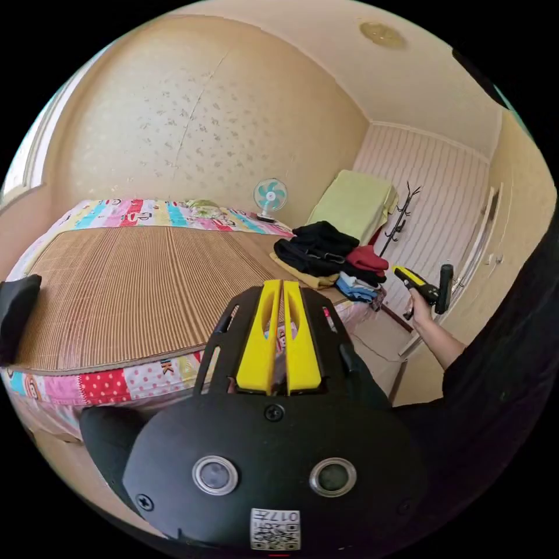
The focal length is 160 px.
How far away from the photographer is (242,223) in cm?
163.0

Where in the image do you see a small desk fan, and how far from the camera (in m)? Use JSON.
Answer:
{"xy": [269, 196], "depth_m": 1.923}

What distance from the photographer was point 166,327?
398 mm

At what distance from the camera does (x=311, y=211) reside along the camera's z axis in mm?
2883

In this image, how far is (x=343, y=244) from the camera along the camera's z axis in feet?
3.244

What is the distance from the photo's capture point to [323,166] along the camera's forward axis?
7.897 feet

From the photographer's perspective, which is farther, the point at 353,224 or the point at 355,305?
the point at 353,224

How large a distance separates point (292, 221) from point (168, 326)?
274.9 centimetres

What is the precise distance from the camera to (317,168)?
2366 millimetres

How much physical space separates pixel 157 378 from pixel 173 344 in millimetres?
100

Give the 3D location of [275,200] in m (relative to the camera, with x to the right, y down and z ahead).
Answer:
(-0.076, -1.109, 1.963)

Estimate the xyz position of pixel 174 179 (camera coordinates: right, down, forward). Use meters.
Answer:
(-1.199, -1.208, 1.390)

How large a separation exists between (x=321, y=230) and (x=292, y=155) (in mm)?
1939

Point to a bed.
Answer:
(116,291)

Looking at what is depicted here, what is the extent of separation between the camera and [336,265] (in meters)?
0.948

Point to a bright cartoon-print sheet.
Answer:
[99,384]

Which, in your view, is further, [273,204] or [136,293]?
[273,204]

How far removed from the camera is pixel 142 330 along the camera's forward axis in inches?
13.77

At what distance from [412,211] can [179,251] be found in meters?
3.246

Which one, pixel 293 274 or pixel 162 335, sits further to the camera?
pixel 293 274
